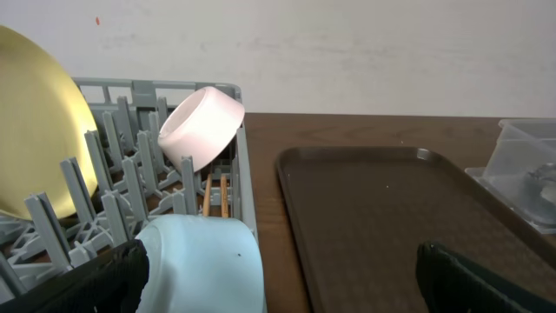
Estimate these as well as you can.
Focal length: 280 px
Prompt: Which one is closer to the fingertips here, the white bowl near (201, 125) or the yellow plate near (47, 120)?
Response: Closest is the white bowl.

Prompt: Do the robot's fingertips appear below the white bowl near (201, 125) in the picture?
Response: Yes.

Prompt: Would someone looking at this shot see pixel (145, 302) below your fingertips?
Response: Yes.

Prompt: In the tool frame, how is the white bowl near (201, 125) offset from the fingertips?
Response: Move the gripper 0.087 m left, 0.034 m down and 0.226 m forward.

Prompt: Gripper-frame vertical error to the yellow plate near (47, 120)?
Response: It's 0.025 m down.

